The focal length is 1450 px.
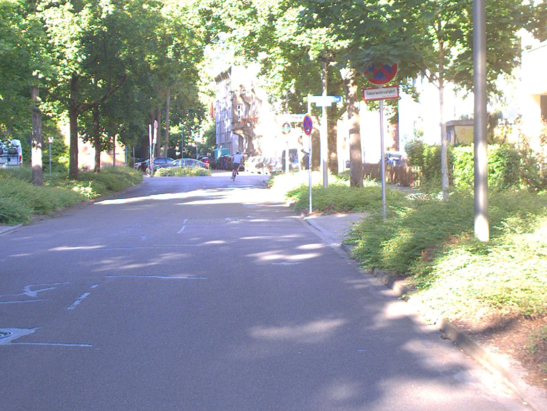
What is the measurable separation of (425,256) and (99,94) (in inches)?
1726

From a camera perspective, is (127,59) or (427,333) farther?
(127,59)

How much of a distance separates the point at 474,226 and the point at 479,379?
761 cm

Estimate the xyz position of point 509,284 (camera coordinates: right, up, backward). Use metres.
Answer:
(2.11, -0.71, -13.08)

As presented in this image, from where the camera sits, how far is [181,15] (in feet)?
190

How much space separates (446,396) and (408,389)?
386 mm

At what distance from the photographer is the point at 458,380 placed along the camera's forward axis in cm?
1022

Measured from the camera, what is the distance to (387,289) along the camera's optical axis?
1697 cm

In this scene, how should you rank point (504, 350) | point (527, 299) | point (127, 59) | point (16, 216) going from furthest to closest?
point (127, 59) → point (16, 216) → point (527, 299) → point (504, 350)

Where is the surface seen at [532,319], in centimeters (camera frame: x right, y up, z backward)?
(211, -92, -1187)

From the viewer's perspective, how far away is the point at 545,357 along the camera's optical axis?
33.7ft

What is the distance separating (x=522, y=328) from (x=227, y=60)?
47.5 meters

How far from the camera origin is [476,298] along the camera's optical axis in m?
13.3

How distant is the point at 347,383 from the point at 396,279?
25.2ft

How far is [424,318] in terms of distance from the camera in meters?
14.0

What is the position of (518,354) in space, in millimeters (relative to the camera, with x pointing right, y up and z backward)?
(1776, -1071, -10582)

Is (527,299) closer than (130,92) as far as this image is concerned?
Yes

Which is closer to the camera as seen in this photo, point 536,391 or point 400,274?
point 536,391

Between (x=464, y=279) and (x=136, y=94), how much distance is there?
57742mm

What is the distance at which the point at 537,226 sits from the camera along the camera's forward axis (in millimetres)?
17355

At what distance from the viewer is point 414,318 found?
13955 millimetres

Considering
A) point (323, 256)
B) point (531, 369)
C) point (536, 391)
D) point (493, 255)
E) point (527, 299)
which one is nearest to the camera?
point (536, 391)

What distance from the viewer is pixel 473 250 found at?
14.8m
